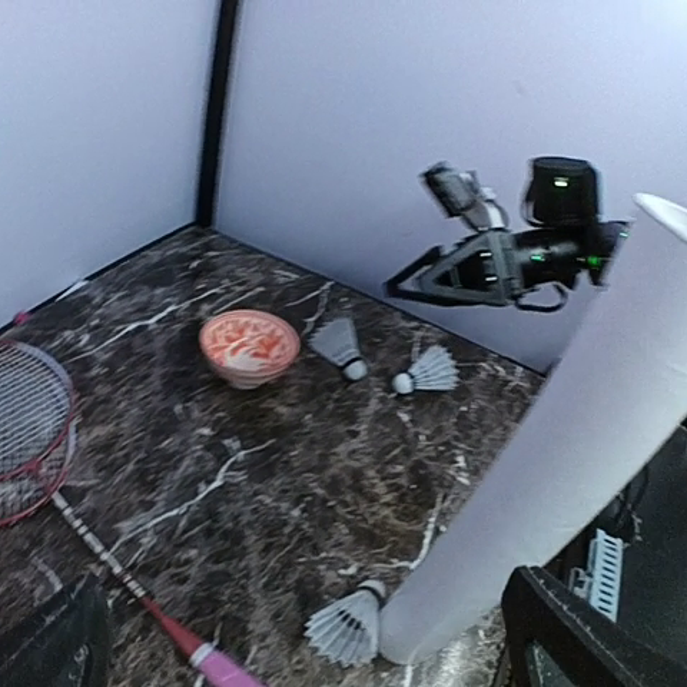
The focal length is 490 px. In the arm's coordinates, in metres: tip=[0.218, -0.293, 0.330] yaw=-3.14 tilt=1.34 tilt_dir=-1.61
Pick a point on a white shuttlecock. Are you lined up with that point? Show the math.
White shuttlecock: at (344, 630)
Spot straight below the gripper: below the picture
Gap right in the picture ≈ 0.086 m
Gap up in the picture ≈ 0.109 m
Picture right, in the arm's axes = (cos(yaw), sin(yaw)) = (cos(-3.14), sin(-3.14)) = (-1.000, -0.002)
Picture up, in the arm's axes = (-sin(yaw), cos(yaw)) = (0.002, -1.000)
Move = gap right × picture right + gap up × picture up = 0.086 × (-1.000, -0.002) + 0.109 × (0.002, -1.000) = (-0.086, -0.109) m
New position = tip + move = (0.218, -0.293) + (-0.086, -0.109) = (0.132, -0.402) m
Distance to move = √((-0.086)² + (-0.109)²) = 0.139 m
Lined up (within 0.02 m)? 0.139 ≥ 0.02, so no
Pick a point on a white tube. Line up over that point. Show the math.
White tube: at (656, 337)
Spot straight below the gripper: below the picture
Gap right in the picture ≈ 0.124 m
Gap up in the picture ≈ 0.078 m
Picture right, in the arm's axes = (cos(yaw), sin(yaw)) = (cos(-3.14), sin(-3.14)) = (-1.000, -0.002)
Picture up, in the arm's axes = (-sin(yaw), cos(yaw)) = (0.002, -1.000)
Move = gap right × picture right + gap up × picture up = 0.124 × (-1.000, -0.002) + 0.078 × (0.002, -1.000) = (-0.124, -0.078) m
New position = tip + move = (0.218, -0.293) + (-0.124, -0.078) = (0.094, -0.371) m
Distance to move = √((-0.124)² + (-0.078)²) = 0.146 m
Lined up before the move (within 0.02 m)? 0.146 ≥ 0.02, so no
